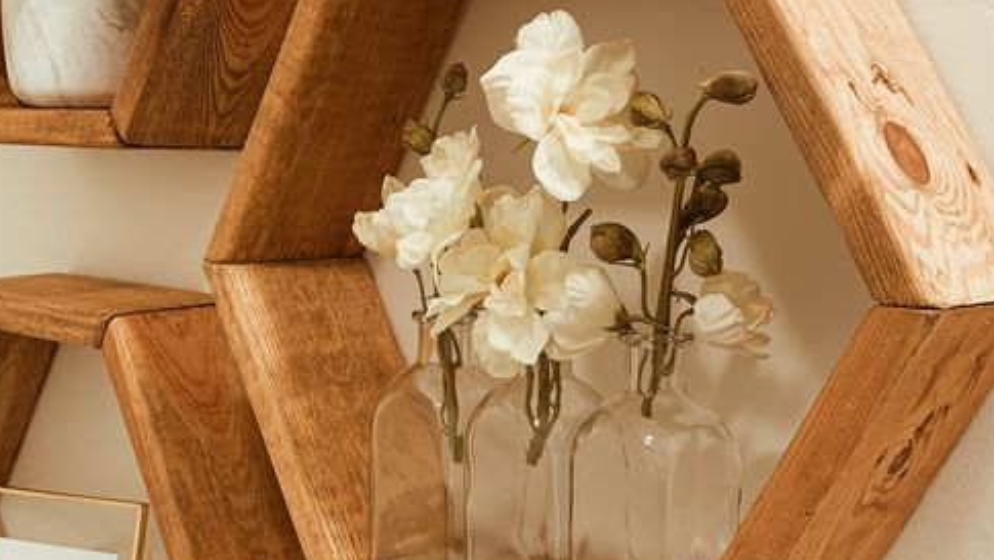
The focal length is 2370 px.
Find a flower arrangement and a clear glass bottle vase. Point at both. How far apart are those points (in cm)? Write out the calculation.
Flower arrangement: pixel (537, 228), depth ≈ 80.6 cm
Clear glass bottle vase: pixel (650, 501), depth ≈ 80.2 cm
Difference across the image ≈ 10.0 cm
Depth difference = 80.6 − 80.2 = 0.4 cm
Total distance = √(difference across the image² + depth difference²) = √(10.0² + 0.4²) = 10.0 cm
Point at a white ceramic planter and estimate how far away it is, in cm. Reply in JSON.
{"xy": [70, 23], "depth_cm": 97.4}
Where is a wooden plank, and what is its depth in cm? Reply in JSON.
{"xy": [853, 85], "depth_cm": 73.5}
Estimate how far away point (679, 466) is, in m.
0.80
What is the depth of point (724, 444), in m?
0.80
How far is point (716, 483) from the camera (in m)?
0.80
